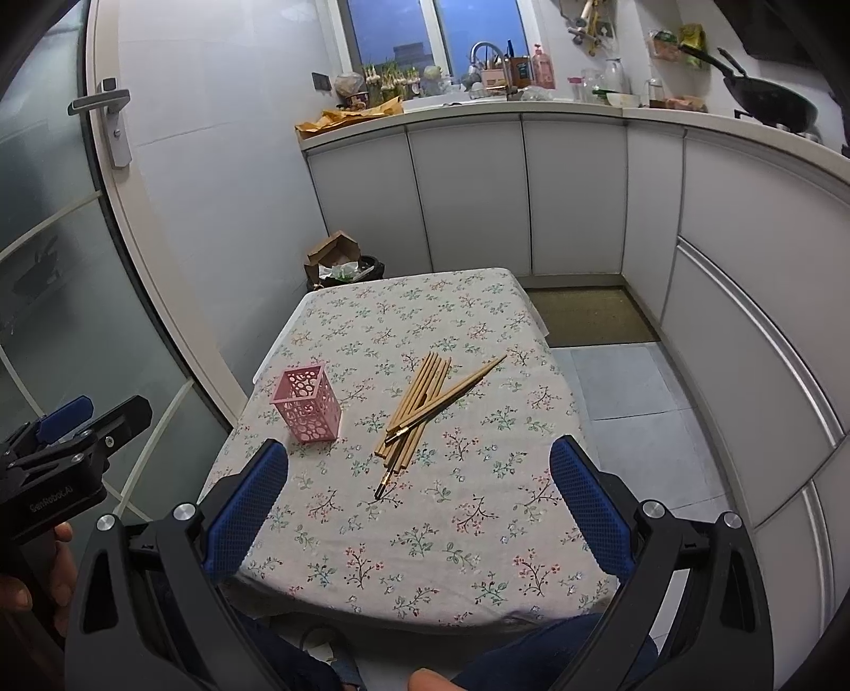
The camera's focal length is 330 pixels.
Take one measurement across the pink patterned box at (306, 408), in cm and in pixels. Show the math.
Real span ≈ 12.4 cm
Opposite edges: (292, 368), (319, 441)
Span in pixels = √((319 - 292)² + (441 - 368)²) = 78 px
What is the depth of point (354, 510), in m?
0.396
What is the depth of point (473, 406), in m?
0.506
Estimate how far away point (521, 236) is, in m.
1.155
